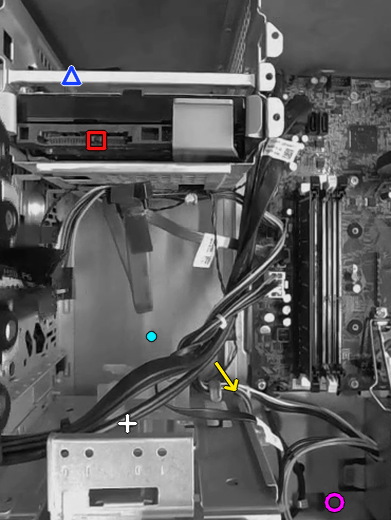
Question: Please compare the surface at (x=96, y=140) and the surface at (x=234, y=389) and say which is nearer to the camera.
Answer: the surface at (x=96, y=140)

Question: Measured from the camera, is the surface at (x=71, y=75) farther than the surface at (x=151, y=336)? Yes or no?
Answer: no

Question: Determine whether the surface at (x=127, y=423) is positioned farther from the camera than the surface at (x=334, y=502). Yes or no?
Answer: no

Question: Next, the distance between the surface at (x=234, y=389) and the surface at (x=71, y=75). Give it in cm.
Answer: 22.9 cm

